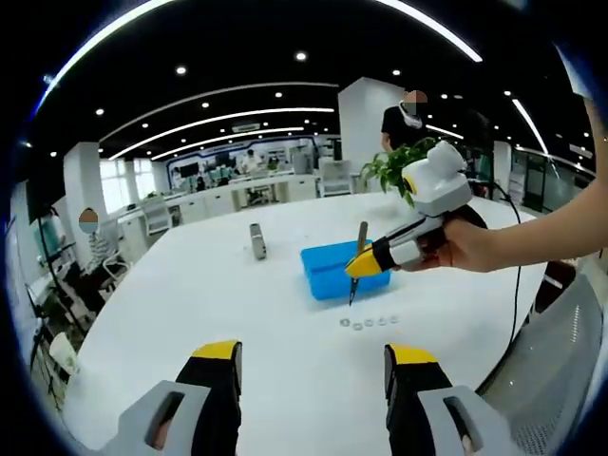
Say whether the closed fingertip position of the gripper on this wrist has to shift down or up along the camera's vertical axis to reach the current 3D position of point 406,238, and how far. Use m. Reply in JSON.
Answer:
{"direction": "up", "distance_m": 0.067}

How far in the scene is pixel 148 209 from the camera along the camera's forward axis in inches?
80.78

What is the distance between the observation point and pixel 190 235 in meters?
0.773

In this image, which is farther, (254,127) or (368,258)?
(254,127)

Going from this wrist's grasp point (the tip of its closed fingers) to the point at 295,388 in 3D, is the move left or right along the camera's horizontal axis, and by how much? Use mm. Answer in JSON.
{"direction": "left", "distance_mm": 26}

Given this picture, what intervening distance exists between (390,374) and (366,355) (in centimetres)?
18.3

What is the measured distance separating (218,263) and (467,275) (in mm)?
640

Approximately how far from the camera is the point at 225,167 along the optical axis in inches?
190.68

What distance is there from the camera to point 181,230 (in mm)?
863

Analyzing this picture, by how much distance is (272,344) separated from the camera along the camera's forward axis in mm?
266

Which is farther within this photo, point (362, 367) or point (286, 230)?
point (286, 230)

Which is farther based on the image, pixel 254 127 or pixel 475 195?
pixel 254 127

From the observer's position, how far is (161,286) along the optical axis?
1.344 ft

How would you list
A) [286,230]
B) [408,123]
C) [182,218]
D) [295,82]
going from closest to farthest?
[286,230] → [408,123] → [182,218] → [295,82]

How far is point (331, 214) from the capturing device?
859mm

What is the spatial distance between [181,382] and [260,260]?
46.4 cm

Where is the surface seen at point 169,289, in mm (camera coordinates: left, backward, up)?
(362, -398, -105)

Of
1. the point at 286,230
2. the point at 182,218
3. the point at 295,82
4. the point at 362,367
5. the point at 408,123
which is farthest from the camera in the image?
the point at 295,82

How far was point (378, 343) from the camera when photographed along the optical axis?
25.2 centimetres

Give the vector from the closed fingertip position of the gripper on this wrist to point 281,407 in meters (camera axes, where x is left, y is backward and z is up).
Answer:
(0.041, -0.059, -0.125)

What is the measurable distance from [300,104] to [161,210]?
13.603 feet

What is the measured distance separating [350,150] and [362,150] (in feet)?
1.236

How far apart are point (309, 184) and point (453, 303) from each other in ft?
9.061

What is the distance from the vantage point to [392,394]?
65 millimetres

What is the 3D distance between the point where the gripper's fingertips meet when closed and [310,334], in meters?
0.180

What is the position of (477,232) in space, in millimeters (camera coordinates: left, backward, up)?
(-183, -170, 17)

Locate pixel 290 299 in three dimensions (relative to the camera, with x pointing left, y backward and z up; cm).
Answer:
(4.5, -36.1, -9.7)
